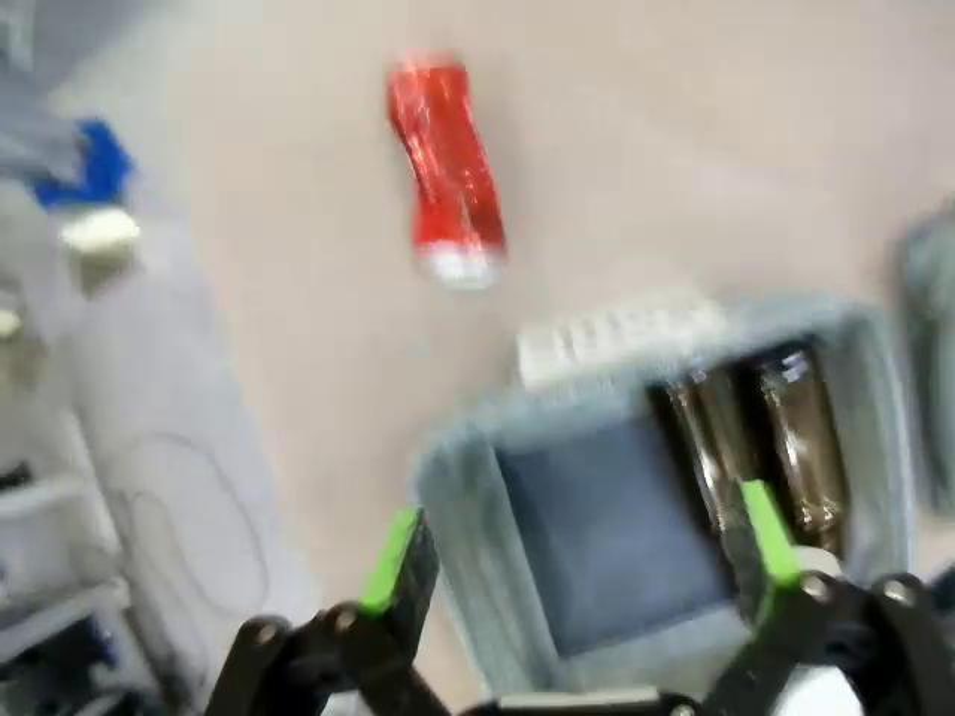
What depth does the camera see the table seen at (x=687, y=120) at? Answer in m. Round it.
0.33 meters
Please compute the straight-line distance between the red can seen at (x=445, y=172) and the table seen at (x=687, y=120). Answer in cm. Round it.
17 centimeters
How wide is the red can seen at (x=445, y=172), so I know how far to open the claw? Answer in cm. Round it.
5 centimeters
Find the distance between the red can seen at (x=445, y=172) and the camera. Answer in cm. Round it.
31 centimeters
